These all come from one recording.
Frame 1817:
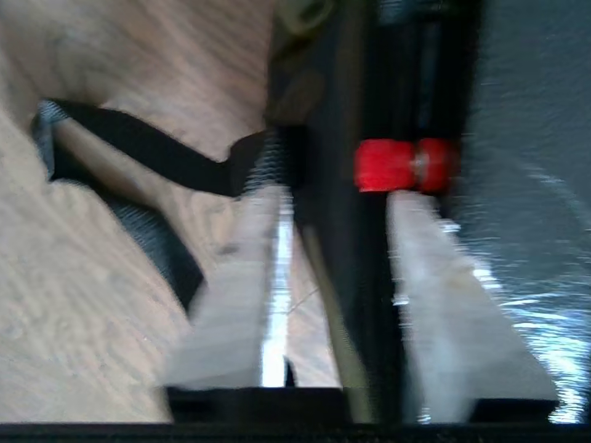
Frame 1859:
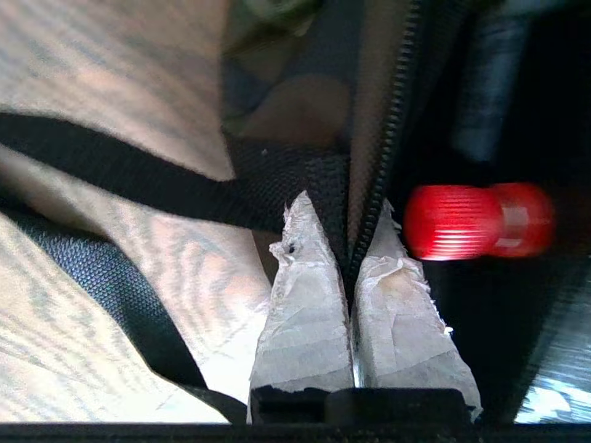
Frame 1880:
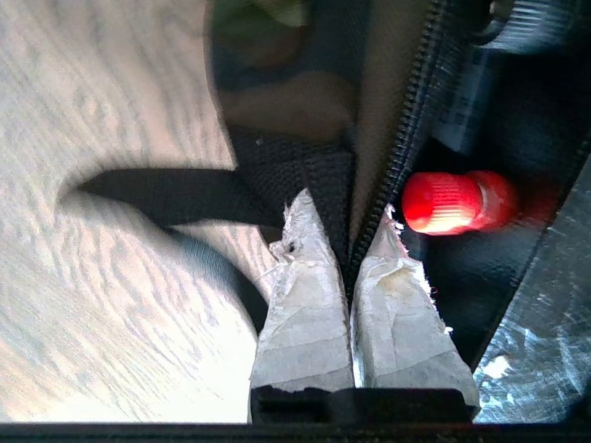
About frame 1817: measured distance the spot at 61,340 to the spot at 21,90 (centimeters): 22
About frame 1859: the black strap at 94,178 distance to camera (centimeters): 22
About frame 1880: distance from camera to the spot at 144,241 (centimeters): 36
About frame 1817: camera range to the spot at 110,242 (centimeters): 32
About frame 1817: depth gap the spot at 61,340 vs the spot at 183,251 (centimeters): 5
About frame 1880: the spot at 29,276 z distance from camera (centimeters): 39
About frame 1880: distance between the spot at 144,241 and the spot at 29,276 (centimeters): 13
